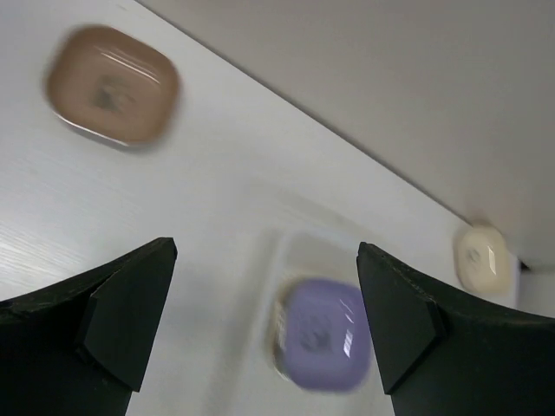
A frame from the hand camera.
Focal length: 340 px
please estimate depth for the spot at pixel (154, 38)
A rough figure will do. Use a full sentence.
The spot at pixel (154, 38) is at a depth of 49 cm.

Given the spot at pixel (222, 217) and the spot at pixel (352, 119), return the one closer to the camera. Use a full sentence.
Comparing the spot at pixel (222, 217) and the spot at pixel (352, 119), the smaller distance from the camera belongs to the spot at pixel (222, 217).

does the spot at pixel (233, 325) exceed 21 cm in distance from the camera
yes

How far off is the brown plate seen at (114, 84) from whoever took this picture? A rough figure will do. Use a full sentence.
Looking through the camera, the brown plate seen at (114, 84) is about 45 cm away.

